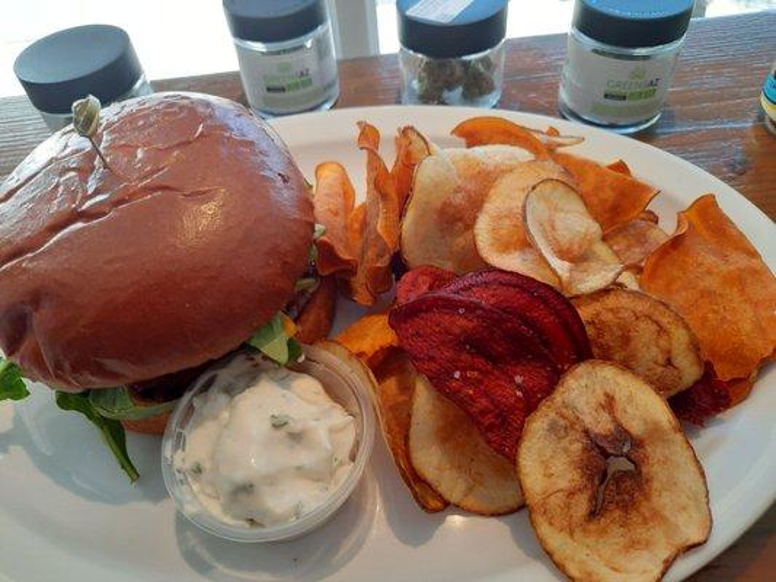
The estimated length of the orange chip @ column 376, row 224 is 0.061 metres.
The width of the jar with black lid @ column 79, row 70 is 0.049 metres.
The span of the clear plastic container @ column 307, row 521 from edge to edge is 0.069 metres.
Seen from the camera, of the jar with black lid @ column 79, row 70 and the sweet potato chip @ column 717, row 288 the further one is the jar with black lid.
